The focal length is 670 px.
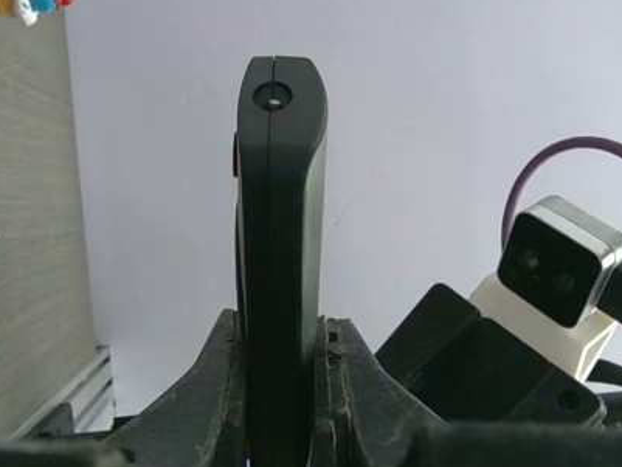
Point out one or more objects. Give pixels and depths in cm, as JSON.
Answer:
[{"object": "remote", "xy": [278, 225], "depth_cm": 9.6}]

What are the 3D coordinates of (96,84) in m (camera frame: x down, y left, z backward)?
(-0.183, 0.264, -0.823)

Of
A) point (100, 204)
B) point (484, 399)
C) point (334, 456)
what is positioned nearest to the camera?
point (334, 456)

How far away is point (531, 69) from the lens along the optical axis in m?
0.874

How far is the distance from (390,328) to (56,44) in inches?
20.70

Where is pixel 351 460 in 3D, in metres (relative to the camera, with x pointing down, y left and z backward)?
(0.023, -0.004, -0.067)

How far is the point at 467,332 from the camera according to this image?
0.272 meters

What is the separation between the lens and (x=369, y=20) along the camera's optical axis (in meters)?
0.853

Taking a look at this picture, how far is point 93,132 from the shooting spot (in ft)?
2.705

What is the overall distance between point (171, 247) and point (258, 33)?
11.40 inches

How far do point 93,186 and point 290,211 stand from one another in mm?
781

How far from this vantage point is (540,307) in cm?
28.0

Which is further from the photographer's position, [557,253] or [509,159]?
[509,159]

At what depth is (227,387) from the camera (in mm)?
97

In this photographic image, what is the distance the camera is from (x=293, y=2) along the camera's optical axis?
0.843 meters

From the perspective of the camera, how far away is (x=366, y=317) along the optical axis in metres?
0.866

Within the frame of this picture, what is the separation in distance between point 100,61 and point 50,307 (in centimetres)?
33.5

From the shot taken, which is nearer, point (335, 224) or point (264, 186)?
point (264, 186)
